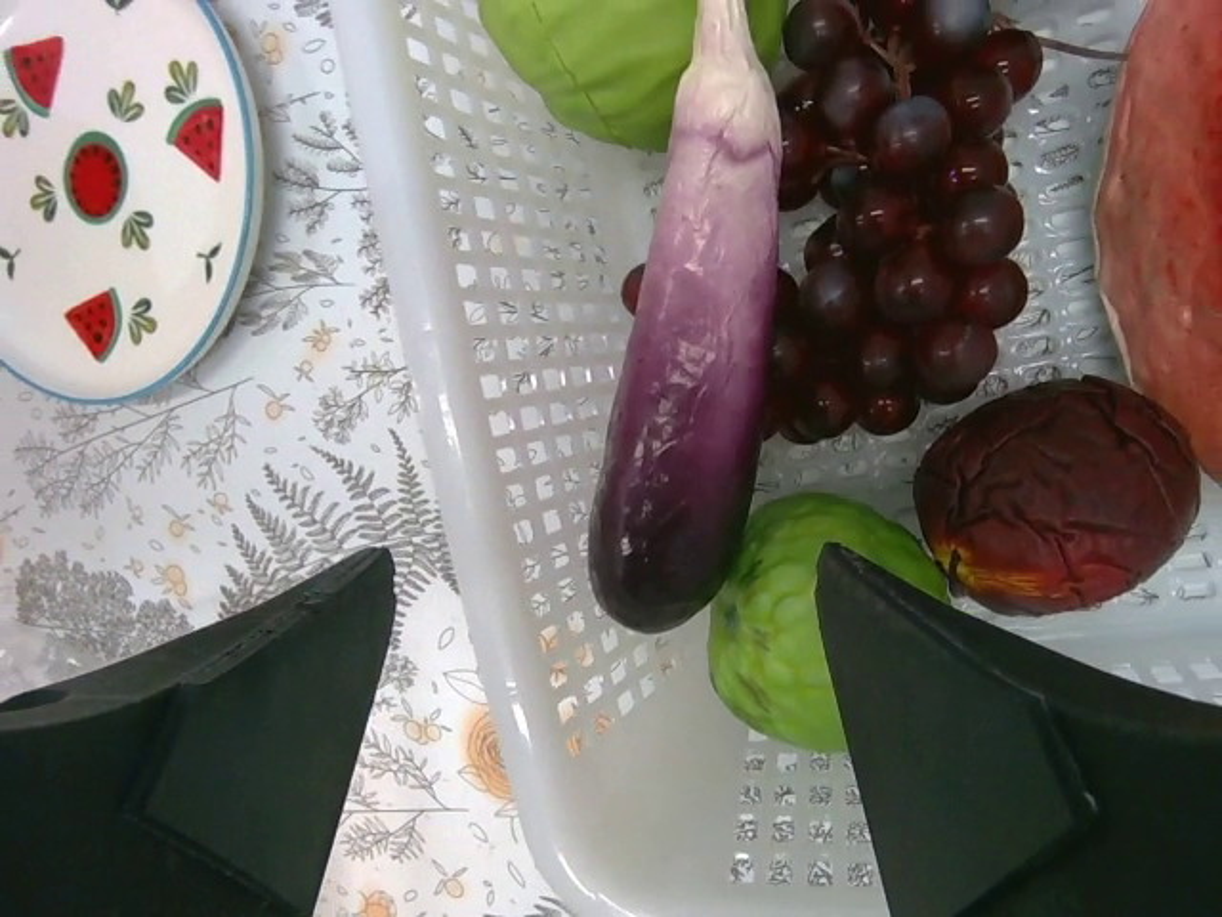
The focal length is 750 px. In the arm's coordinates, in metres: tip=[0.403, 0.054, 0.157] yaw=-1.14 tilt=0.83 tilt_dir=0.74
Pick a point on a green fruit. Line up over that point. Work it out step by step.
Green fruit: pixel (766, 644)
Going straight down, the gripper lands at: (668, 523)
Error right in the image ≈ 0.023 m
Error up in the image ≈ -0.036 m
Image right, in the arm's axes = (cos(yaw), sin(yaw)) = (cos(-1.14), sin(-1.14)) = (0.418, -0.909)
Image up, in the arm's axes = (-sin(yaw), cos(yaw)) = (0.909, 0.418)
Move = error right × image right + error up × image up = 0.023 × (0.418, -0.909) + (-0.036) × (0.909, 0.418) = (-0.023, -0.036) m
Target = tip + move = (0.403, 0.054) + (-0.023, -0.036) = (0.380, 0.018) m
Length of the move = √((-0.023)² + (-0.036)²) = 0.043 m
Lined up before the move (within 0.02 m)? 0.043 ≥ 0.02, so no
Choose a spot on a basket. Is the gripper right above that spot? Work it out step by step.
Basket: pixel (659, 810)
Going straight down, the gripper lands at: (668, 523)
Error right in the image ≈ -0.006 m
Error up in the image ≈ -0.088 m
Image right, in the arm's axes = (cos(yaw), sin(yaw)) = (cos(-1.14), sin(-1.14)) = (0.418, -0.909)
Image up, in the arm's axes = (-sin(yaw), cos(yaw)) = (0.909, 0.418)
Move = error right × image right + error up × image up = -0.006 × (0.418, -0.909) + (-0.088) × (0.909, 0.418) = (-0.082, -0.031) m
Target = tip + move = (0.403, 0.054) + (-0.082, -0.031) = (0.321, 0.023) m
Length of the move = √((-0.082)² + (-0.031)²) = 0.088 m
Lined up (within 0.02 m)? 0.088 ≥ 0.02, so no
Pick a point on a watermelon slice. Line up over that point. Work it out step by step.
Watermelon slice: pixel (197, 132)
Going straight down, the gripper lands at: (668, 523)
Error right in the image ≈ -0.234 m
Error up in the image ≈ 0.150 m
Image right, in the arm's axes = (cos(yaw), sin(yaw)) = (cos(-1.14), sin(-1.14)) = (0.418, -0.909)
Image up, in the arm's axes = (-sin(yaw), cos(yaw)) = (0.909, 0.418)
Move = error right × image right + error up × image up = -0.234 × (0.418, -0.909) + 0.150 × (0.909, 0.418) = (0.039, 0.275) m
Target = tip + move = (0.403, 0.054) + (0.039, 0.275) = (0.442, 0.329) m
Length of the move = √(0.039² + 0.275²) = 0.278 m
Lined up before the move (within 0.02 m)? 0.278 ≥ 0.02, so no
